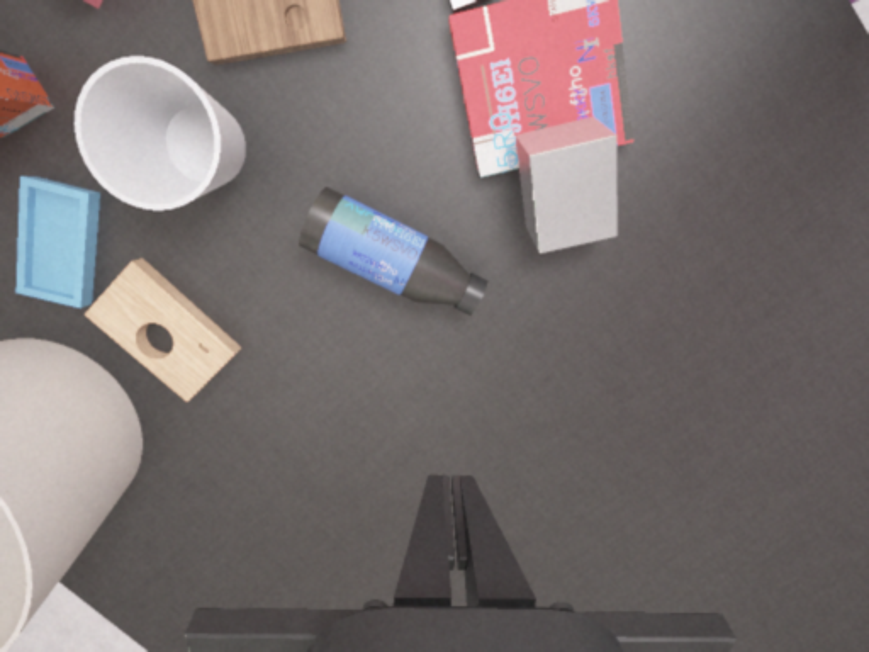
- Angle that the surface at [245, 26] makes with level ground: 0 degrees
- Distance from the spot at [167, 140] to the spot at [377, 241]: 7.0 in
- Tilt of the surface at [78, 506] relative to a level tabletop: 83 degrees
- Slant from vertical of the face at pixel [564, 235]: 69 degrees
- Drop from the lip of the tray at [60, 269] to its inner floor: 0.3 in
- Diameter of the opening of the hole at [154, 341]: 1.2 in
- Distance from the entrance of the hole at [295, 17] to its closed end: 0.2 in
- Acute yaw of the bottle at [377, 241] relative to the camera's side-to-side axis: 26 degrees
